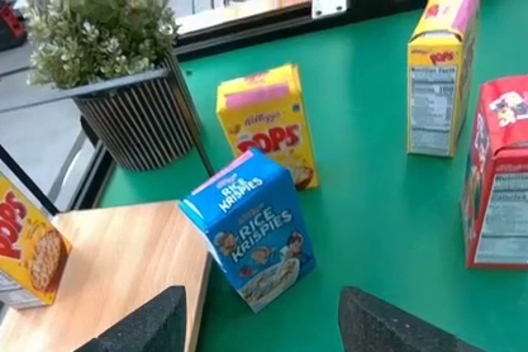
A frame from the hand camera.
quick depth q: does the potted plant at (x=103, y=39) need to go farther from the cam or closer to the cam to get to the blue cereal box at (x=241, y=208)?
Closer.

Could the fingertips reach the red box at (x=522, y=153) only by traveling more than 160mm in a straight line?
Yes.

gripper close to the potted plant at (x=103, y=39): should it move right or left to back off?
Right.

To bring the blue cereal box at (x=241, y=208) to the red box at (x=522, y=153), is the motion to the right or to the left in the image?
Right.

In the image, going from the potted plant at (x=103, y=39) to the red box at (x=522, y=153), is the direction up or down?
Down.

Up or down in the image: which way must the red box at (x=522, y=153) move to reach the blue cereal box at (x=241, y=208)?
Down.

